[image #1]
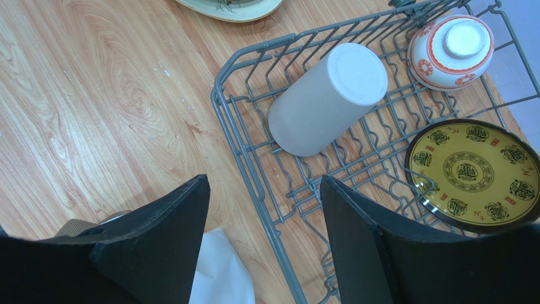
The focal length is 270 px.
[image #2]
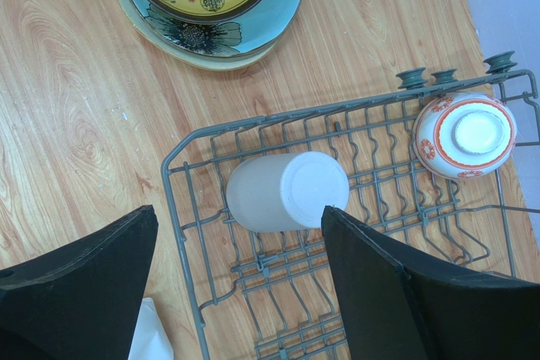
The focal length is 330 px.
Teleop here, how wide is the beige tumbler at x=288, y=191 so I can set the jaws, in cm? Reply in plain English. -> Something like 6.4 cm.
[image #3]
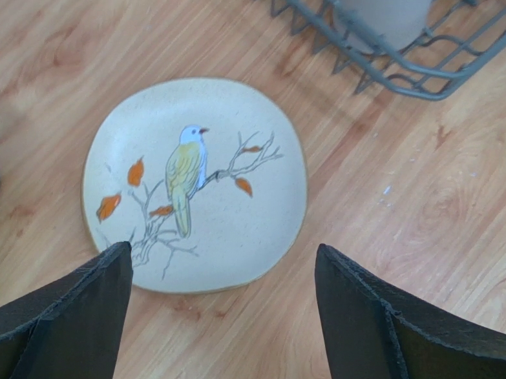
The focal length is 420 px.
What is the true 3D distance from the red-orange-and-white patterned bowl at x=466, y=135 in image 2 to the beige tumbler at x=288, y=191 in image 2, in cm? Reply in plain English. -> Roughly 25.3 cm in a straight line.
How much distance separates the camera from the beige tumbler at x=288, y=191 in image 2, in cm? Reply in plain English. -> The beige tumbler at x=288, y=191 in image 2 sits about 25.2 cm away.
